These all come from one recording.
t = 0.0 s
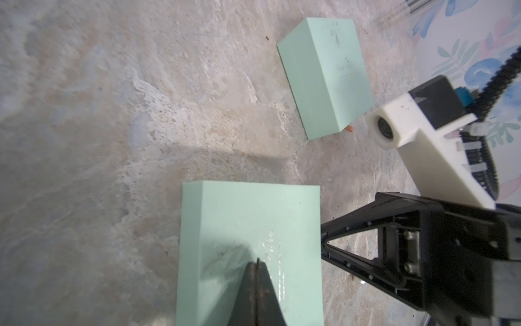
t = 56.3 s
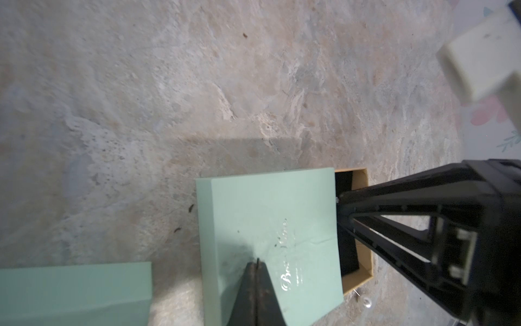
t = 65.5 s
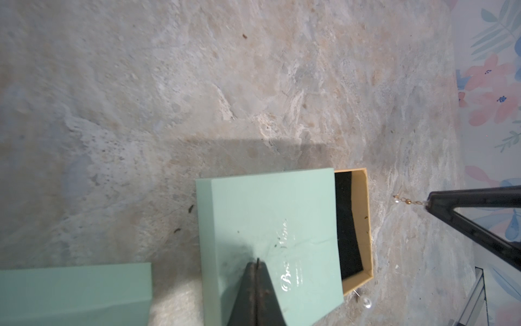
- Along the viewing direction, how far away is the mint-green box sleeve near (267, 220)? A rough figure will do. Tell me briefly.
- Around 10 cm.
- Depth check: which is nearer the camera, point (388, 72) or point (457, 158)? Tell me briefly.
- Going with point (388, 72).
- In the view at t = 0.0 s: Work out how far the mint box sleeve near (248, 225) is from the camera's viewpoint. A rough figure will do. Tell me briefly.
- Roughly 9 cm from the viewpoint.
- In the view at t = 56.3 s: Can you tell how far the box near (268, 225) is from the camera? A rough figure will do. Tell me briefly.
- The depth is 10 cm.
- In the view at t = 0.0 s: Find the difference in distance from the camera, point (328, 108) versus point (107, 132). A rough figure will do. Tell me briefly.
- Close to 7 cm.
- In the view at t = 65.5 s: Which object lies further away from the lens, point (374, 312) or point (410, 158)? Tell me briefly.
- Point (410, 158) is further away.
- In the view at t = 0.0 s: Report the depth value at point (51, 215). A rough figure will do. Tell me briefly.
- That's 8 cm.
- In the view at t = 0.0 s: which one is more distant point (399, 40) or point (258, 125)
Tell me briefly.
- The more distant is point (399, 40).
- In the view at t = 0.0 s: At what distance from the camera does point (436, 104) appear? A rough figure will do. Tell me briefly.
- Point (436, 104) sits about 12 cm away.
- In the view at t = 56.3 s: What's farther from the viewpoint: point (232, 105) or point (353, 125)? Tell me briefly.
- Point (353, 125), I'd say.
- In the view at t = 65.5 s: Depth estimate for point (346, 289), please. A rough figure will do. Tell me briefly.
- It's 14 cm away.
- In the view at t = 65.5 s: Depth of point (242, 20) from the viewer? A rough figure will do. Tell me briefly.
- Around 14 cm.
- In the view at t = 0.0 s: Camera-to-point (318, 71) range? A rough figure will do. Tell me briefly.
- Maybe 16 cm.
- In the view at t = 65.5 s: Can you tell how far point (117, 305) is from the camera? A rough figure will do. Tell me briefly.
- Close to 7 cm.
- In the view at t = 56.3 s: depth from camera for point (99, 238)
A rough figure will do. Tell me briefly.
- I'd say 9 cm.
